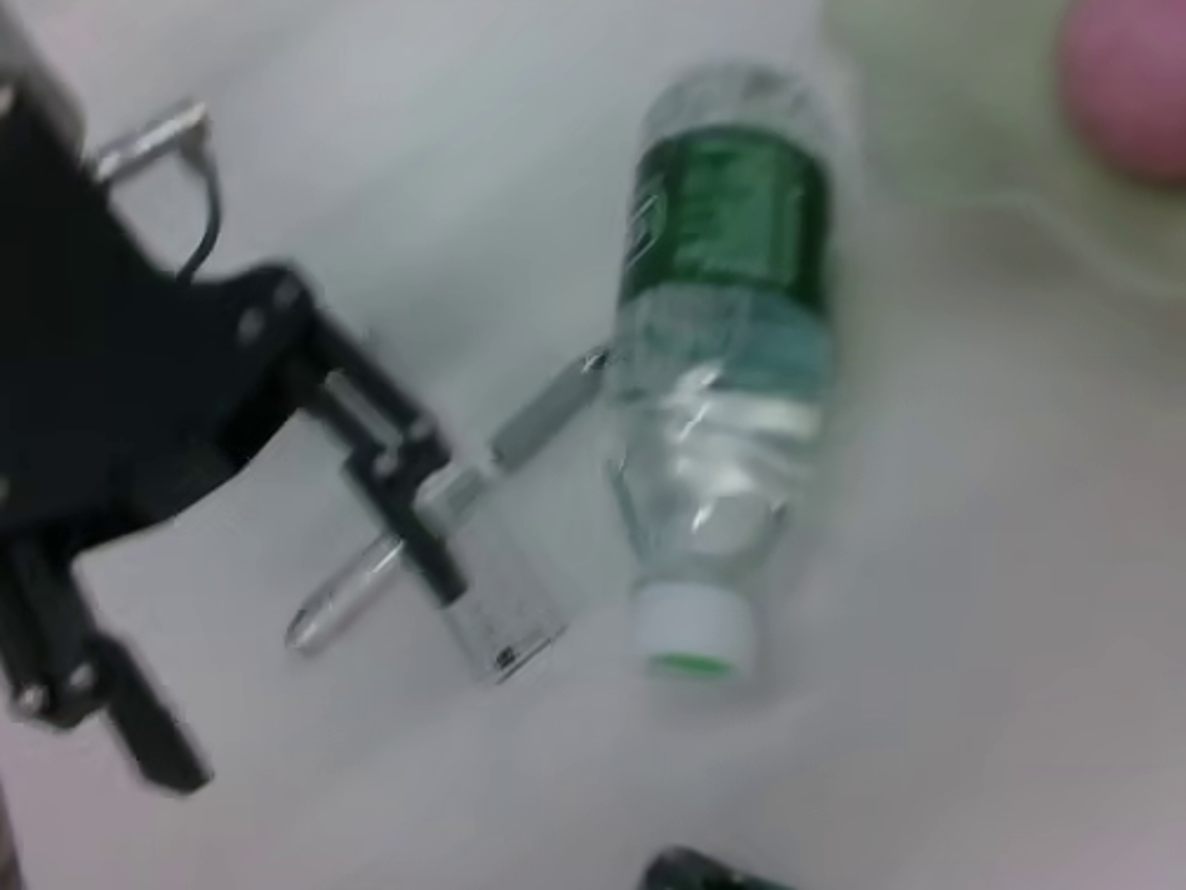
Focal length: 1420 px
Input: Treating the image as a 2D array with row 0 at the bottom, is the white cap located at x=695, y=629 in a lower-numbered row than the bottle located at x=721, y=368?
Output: yes
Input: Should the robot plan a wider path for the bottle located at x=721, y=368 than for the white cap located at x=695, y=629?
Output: yes
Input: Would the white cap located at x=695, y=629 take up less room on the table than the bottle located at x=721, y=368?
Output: yes
